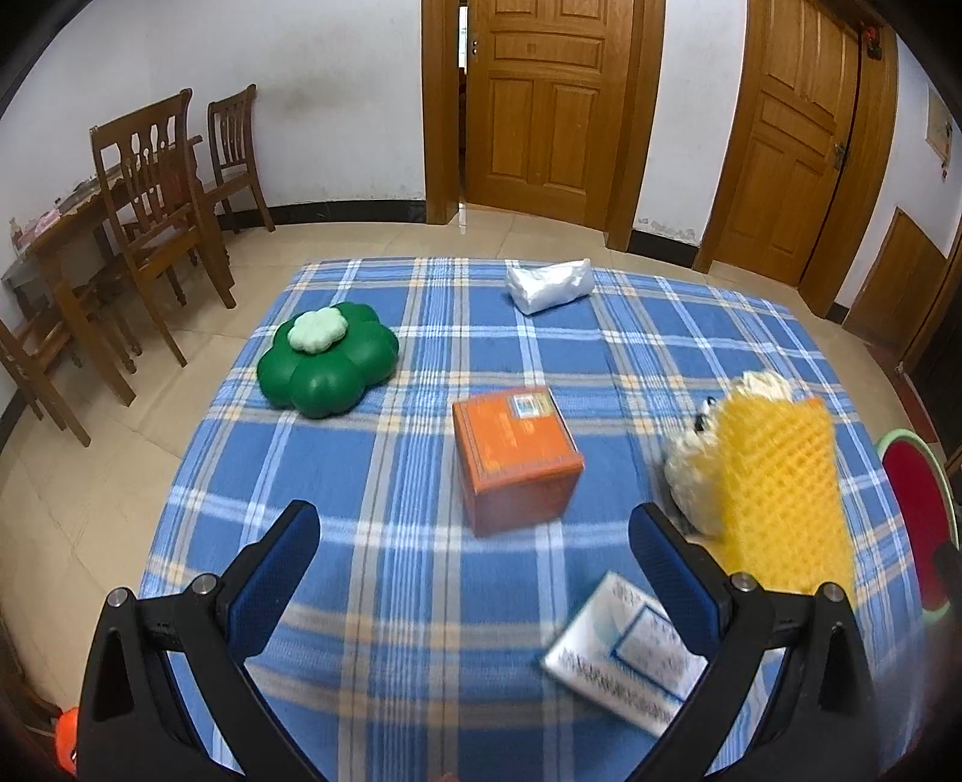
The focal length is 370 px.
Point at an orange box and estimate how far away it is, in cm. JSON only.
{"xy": [522, 465], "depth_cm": 13.5}
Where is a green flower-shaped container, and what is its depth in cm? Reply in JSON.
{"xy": [325, 384], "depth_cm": 19.8}
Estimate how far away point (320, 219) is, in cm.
178.2
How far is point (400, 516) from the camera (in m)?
0.17
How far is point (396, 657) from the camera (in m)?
0.13
